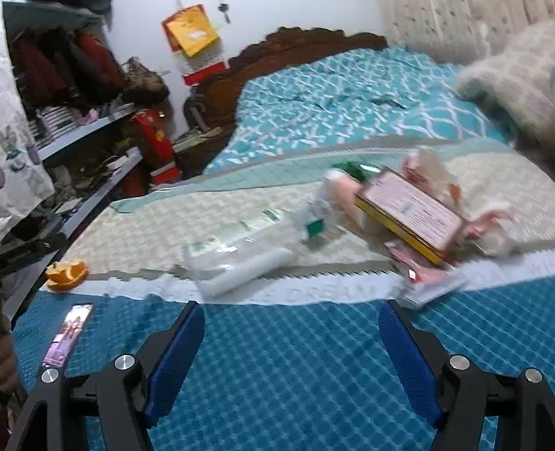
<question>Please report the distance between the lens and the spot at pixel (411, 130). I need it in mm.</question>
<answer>639</answer>
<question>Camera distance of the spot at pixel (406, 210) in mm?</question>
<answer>278</answer>
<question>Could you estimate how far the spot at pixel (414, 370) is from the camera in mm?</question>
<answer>74</answer>
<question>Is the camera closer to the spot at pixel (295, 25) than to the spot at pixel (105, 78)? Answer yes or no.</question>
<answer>no</answer>
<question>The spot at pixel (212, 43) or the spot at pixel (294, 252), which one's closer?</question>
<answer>spot at pixel (294, 252)</answer>
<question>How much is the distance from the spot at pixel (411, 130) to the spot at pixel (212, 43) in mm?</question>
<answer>2020</answer>
